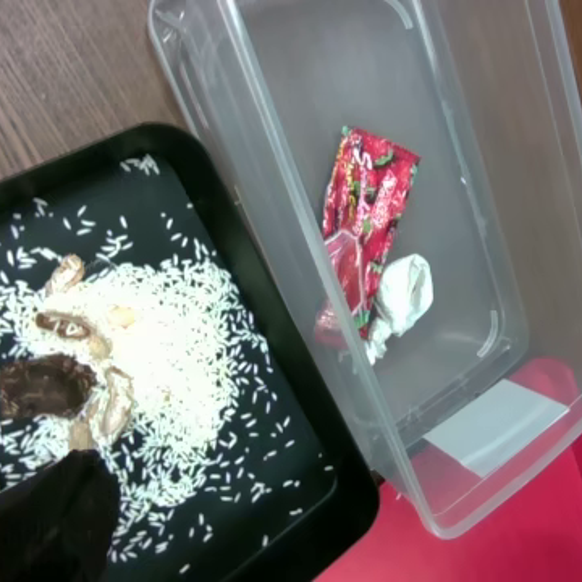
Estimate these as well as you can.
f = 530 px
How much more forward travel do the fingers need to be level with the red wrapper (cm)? 26.5
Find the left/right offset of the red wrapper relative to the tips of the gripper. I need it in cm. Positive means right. +0.5
